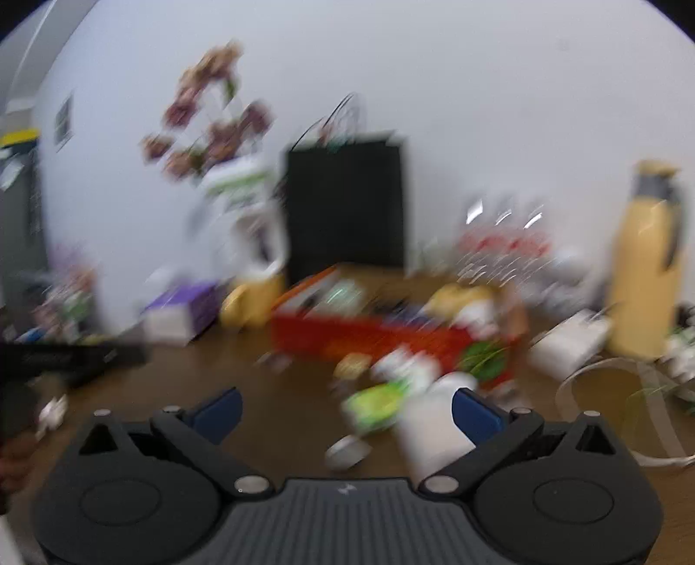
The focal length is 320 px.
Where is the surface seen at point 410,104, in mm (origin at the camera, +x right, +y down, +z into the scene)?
(130, -439, 566)

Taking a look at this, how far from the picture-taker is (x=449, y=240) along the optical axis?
652 millimetres

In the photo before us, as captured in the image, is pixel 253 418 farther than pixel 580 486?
Yes

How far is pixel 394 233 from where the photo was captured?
1.908 ft

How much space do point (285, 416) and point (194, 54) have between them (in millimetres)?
1089

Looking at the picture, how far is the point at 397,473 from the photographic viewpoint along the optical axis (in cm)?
25.5

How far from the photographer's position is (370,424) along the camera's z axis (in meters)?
0.295

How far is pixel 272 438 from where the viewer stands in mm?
303

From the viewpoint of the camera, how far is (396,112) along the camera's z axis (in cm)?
58.5

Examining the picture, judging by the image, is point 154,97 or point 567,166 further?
point 154,97

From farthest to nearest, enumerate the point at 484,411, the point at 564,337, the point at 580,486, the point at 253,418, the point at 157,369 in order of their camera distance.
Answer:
1. the point at 157,369
2. the point at 564,337
3. the point at 253,418
4. the point at 484,411
5. the point at 580,486

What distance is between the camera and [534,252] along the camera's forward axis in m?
0.532

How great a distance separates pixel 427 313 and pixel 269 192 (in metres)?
0.337

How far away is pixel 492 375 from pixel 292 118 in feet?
2.332

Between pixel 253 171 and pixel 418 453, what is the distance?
46.8 centimetres

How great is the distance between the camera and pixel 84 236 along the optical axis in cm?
134.9

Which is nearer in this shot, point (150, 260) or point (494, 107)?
point (494, 107)

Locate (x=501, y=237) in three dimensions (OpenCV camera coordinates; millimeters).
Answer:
(291, -143, 551)

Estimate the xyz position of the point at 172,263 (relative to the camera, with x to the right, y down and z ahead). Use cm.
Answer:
(-64.4, -18.3, 104.9)

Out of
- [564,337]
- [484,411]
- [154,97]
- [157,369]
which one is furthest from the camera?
[154,97]

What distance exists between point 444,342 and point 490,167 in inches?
16.68

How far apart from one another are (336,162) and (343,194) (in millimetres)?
68

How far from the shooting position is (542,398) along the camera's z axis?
0.327 m
